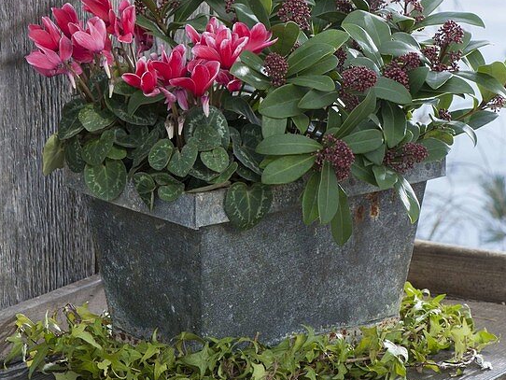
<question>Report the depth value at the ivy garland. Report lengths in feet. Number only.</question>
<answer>5.5</answer>
